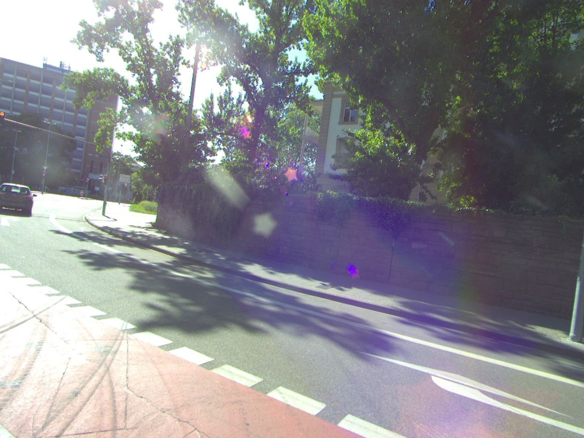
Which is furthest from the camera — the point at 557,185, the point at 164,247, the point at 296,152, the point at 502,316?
the point at 296,152

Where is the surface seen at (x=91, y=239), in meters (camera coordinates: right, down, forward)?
(-7.60, 0.75, 13.97)

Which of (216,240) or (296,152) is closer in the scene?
(216,240)

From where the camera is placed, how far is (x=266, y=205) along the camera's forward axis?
44.7 feet

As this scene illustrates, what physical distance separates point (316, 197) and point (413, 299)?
487 cm

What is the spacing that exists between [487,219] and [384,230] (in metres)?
2.81

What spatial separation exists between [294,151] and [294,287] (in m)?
38.6

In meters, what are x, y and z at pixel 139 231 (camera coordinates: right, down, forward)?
(-7.89, 0.61, 18.95)

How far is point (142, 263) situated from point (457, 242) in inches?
343

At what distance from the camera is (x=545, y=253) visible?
8.76 m

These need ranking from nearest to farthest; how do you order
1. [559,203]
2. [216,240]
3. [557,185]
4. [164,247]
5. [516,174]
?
[557,185], [559,203], [516,174], [164,247], [216,240]

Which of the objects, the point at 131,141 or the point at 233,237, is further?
the point at 131,141

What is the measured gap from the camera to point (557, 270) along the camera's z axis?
8.64 meters

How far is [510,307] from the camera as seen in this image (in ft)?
29.8

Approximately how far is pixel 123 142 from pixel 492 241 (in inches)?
917

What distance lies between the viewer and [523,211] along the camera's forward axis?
31.2 feet

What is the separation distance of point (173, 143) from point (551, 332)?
21423 millimetres

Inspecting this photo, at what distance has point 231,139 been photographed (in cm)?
2945

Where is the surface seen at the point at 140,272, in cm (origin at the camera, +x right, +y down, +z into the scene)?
(-358, 123, 862)

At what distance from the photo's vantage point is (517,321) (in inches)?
307

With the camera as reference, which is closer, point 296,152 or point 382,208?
point 382,208

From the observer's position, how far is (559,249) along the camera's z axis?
8631 mm

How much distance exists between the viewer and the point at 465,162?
1216 centimetres
